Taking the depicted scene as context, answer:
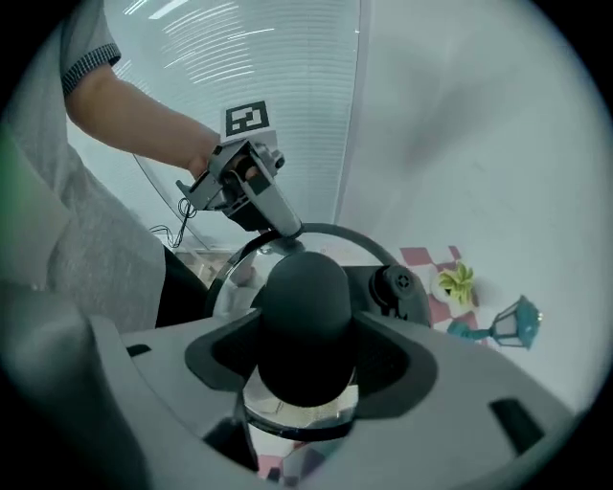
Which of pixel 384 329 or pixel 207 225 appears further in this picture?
pixel 207 225

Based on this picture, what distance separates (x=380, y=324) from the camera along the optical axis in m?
0.07

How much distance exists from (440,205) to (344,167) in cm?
40.0

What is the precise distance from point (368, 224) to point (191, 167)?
859 millimetres

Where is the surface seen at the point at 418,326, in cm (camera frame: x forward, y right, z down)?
(6.3, 6.2, 4.7)

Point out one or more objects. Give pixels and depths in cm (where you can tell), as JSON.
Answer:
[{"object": "small green plant", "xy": [459, 280]}, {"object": "round black knob", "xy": [305, 292], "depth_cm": 9.6}, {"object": "little teal lamp ornament", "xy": [514, 324]}]

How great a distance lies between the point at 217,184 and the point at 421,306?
0.26m

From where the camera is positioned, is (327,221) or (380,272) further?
(327,221)

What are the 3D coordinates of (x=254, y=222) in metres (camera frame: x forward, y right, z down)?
(0.215, -0.082, -0.032)

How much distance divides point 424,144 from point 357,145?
0.26 m

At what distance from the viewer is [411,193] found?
0.53 m

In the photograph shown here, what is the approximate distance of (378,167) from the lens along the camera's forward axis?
55.0 cm

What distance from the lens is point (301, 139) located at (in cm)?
48.3

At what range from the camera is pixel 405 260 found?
11.45 inches

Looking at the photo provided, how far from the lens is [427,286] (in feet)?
0.83

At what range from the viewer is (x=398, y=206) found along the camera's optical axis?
63.5cm

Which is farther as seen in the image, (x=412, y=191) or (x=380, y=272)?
(x=412, y=191)

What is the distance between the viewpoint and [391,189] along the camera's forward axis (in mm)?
628
